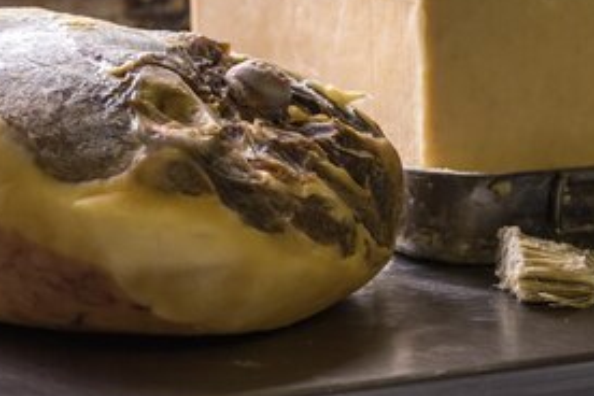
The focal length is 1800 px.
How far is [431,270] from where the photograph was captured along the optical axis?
1516 mm

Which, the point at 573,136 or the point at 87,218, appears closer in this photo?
the point at 87,218

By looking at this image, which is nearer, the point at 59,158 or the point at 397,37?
the point at 59,158

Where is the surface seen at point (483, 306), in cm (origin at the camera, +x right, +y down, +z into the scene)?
(15, 8, 142)

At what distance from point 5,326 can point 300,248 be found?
0.76 ft

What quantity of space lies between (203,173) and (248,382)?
0.15 meters

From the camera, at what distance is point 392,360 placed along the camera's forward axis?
1.28m

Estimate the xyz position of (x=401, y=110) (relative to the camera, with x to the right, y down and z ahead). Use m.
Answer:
(0.09, -0.07, 1.53)

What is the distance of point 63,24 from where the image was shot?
141cm

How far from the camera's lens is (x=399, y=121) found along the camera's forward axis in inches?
60.3

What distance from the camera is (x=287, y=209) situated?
128 cm

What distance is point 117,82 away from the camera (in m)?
1.30

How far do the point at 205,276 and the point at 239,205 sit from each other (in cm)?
6

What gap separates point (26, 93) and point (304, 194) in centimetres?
21

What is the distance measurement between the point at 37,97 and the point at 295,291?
0.76ft

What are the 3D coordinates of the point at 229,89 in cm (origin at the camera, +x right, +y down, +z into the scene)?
(-5, -8, 136)

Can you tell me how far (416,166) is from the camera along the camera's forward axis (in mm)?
1492

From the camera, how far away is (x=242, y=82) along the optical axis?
1.35 meters

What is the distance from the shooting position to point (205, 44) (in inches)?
55.5

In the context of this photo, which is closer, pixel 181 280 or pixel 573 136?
pixel 181 280

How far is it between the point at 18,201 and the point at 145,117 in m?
0.11
